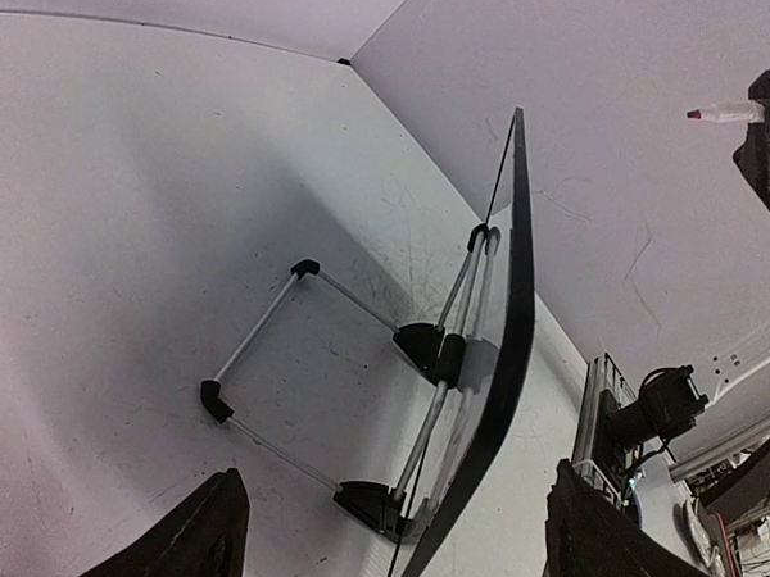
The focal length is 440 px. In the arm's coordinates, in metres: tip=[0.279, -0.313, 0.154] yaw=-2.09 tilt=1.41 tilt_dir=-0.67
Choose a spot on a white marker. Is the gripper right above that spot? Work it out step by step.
White marker: pixel (725, 110)
Where the gripper would land: (401, 495)
Gap right in the image ≈ 0.057 m
Gap up in the image ≈ 0.108 m
Image right, in the arm's axes = (cos(yaw), sin(yaw)) = (cos(-2.09), sin(-2.09)) = (-0.496, -0.868)
Image up, in the arm's axes = (-sin(yaw), cos(yaw)) = (0.868, -0.496)
Move = gap right * image right + gap up * image up = 0.057 * (-0.496, -0.868) + 0.108 * (0.868, -0.496) = (0.065, -0.103) m
Target = tip + move = (0.279, -0.313) + (0.065, -0.103) = (0.344, -0.416) m
Length of the move = sqrt(0.065^2 + (-0.103)^2) = 0.122 m
Lined up (within 0.02 m)? 0.122 >= 0.02, so no
